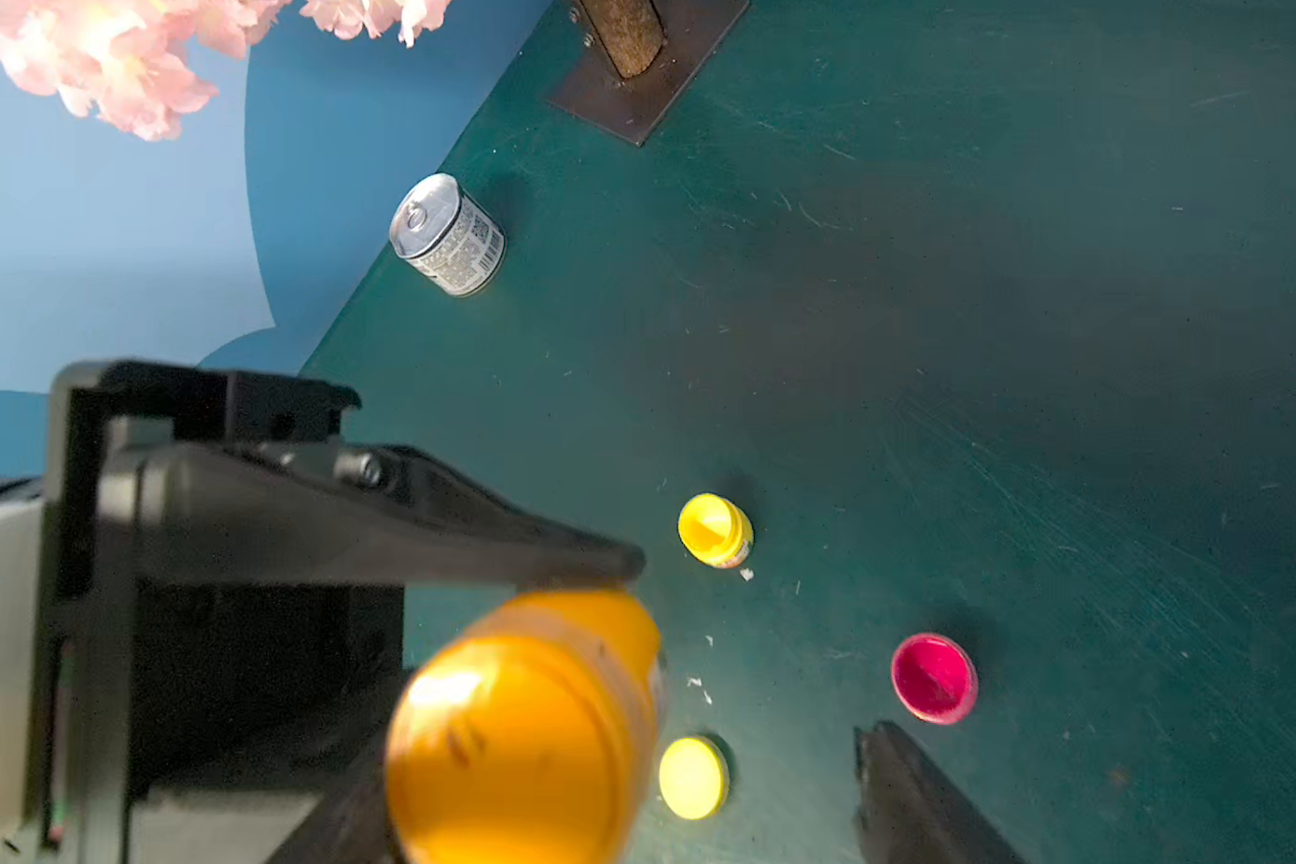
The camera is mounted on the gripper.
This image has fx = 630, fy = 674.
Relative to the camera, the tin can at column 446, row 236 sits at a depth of 51.3 centimeters.
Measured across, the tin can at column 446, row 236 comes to 9.5 centimeters.
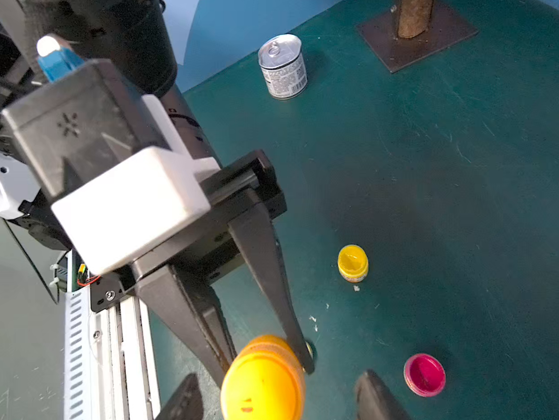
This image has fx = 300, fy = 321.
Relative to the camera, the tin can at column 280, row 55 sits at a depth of 50.5 centimeters.
